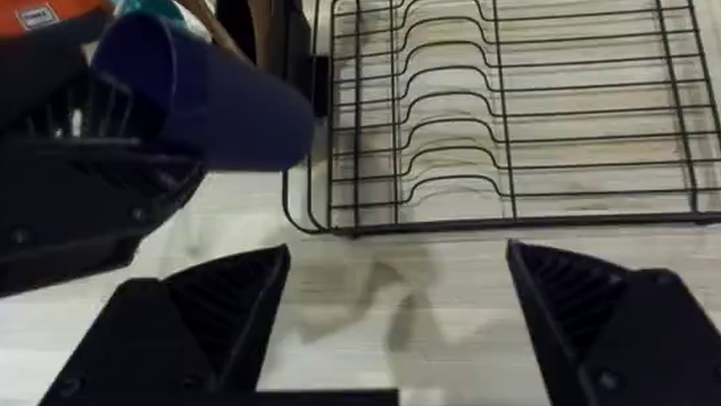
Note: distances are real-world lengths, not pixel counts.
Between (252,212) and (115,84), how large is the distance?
0.294m

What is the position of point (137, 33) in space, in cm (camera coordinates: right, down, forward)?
(-11.0, -8.3, 24.8)

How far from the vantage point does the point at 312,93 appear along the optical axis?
479mm

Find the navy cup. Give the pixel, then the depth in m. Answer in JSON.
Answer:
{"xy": [214, 90], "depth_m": 0.232}

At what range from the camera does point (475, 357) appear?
42.0cm

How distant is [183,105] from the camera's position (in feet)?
0.718

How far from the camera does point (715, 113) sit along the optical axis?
43.9cm

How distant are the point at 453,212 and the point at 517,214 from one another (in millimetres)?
59

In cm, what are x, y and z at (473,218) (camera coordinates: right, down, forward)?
(10.8, 1.5, 45.5)

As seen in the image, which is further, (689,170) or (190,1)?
(689,170)

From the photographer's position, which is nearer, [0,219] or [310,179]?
[0,219]

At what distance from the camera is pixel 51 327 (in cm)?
50.1

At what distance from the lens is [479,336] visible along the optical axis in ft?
1.395

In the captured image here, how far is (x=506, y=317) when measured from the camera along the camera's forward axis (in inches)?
16.74

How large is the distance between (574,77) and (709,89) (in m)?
0.125

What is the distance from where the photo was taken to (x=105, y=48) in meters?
0.249

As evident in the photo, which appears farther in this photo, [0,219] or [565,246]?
[565,246]

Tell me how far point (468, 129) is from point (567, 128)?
0.315 feet
